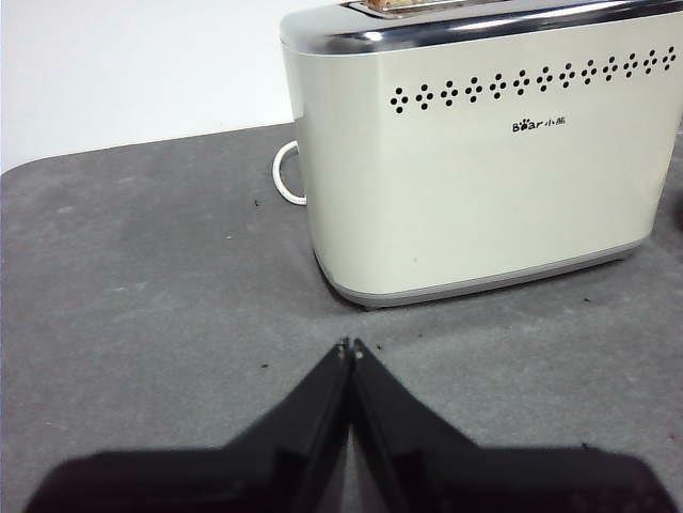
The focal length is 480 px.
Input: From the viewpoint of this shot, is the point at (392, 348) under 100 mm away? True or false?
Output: false
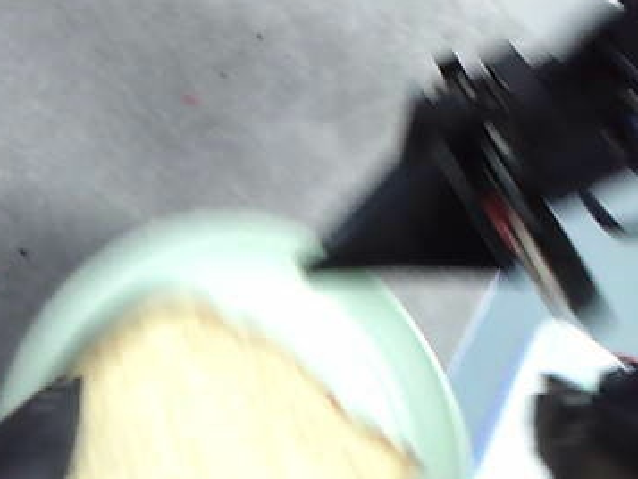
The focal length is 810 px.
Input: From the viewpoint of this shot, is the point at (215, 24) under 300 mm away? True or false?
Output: false
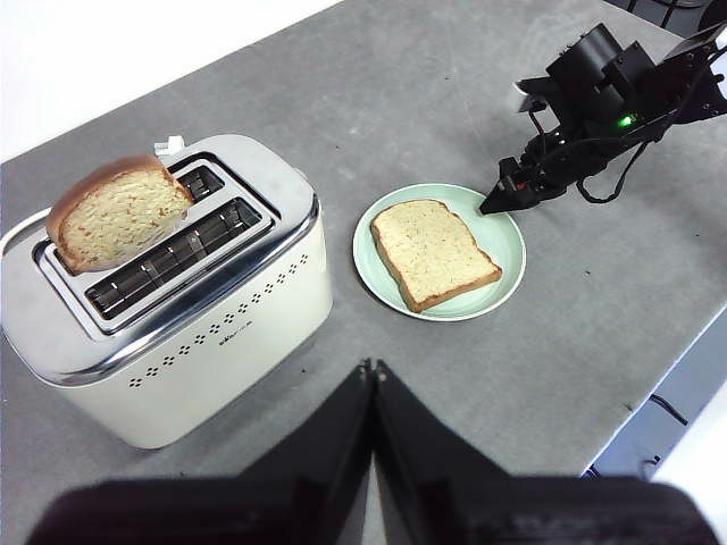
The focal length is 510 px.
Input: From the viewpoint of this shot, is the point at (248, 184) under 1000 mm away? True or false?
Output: true
